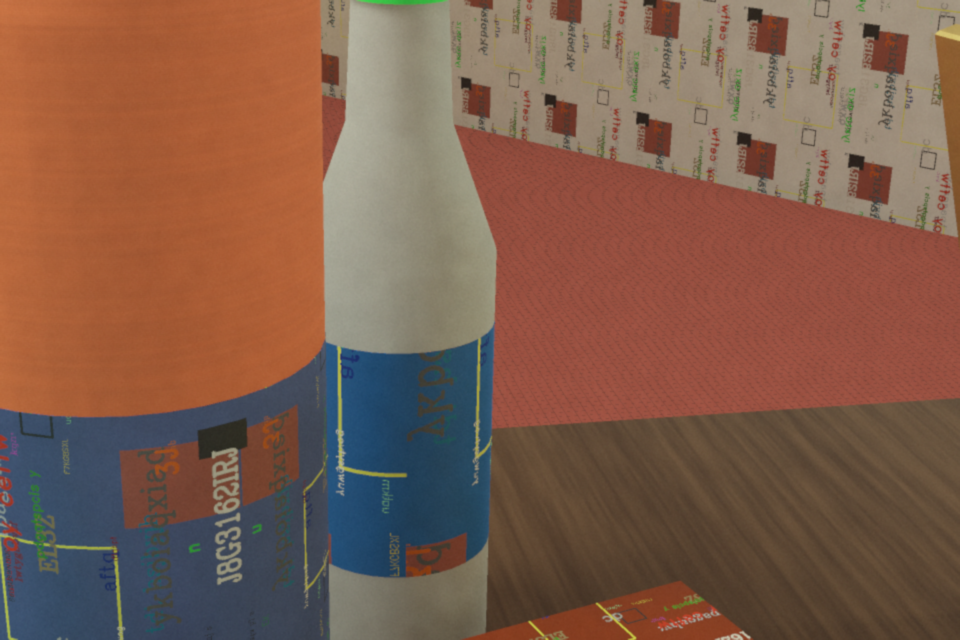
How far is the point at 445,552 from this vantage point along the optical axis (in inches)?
18.36

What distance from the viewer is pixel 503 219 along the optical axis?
319.5 centimetres

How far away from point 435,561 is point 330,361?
0.238ft

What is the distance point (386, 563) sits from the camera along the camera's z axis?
1.517ft

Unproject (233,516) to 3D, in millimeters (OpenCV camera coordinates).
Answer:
(-52, 41, 314)

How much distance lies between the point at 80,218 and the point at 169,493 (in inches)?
2.38

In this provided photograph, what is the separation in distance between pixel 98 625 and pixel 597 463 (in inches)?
13.66

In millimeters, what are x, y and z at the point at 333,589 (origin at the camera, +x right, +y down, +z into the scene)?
(-46, 85, 474)

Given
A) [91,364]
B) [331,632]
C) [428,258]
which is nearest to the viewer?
[91,364]

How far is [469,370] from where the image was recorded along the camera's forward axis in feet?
1.48

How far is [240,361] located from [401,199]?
0.14 metres

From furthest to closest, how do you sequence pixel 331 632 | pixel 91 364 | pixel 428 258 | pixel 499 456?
pixel 499 456 → pixel 331 632 → pixel 428 258 → pixel 91 364

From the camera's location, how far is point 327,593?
0.36 m

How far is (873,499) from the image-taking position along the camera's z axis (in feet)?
2.00

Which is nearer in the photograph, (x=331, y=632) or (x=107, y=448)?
(x=107, y=448)

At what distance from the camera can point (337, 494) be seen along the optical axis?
1.509ft

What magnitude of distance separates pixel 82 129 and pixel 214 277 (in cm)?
3.9

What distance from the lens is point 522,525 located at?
0.58 meters

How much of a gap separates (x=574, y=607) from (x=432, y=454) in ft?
0.35

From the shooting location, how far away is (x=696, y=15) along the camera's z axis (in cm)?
343.3

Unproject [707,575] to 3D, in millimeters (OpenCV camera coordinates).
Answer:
(84, 94, 549)

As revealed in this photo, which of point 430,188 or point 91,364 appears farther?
point 430,188

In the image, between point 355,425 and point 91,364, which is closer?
point 91,364
